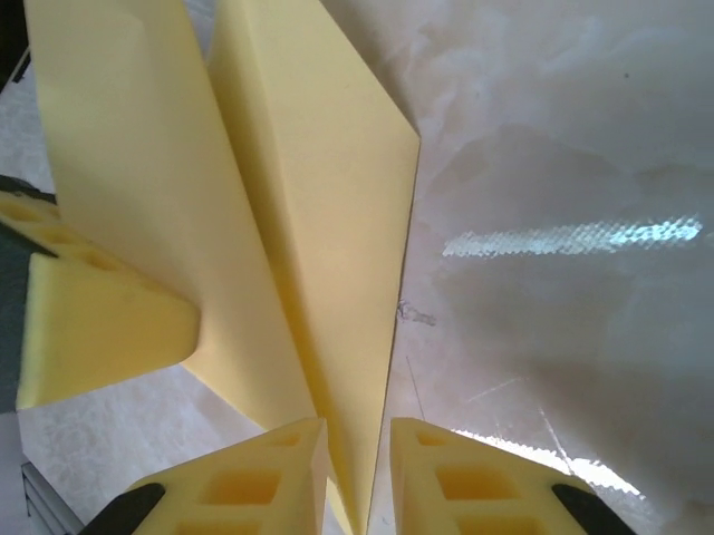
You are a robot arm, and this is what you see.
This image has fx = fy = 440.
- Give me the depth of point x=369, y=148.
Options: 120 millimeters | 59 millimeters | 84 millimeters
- 120 millimeters
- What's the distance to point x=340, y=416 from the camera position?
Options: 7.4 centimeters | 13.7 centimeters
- 13.7 centimeters
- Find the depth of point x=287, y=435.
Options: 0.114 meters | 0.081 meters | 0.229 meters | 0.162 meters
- 0.081 meters
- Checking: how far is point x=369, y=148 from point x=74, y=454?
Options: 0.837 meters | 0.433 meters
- 0.433 meters
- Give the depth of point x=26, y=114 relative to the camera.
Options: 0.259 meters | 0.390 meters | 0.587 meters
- 0.390 meters
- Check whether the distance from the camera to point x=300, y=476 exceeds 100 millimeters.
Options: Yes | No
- No
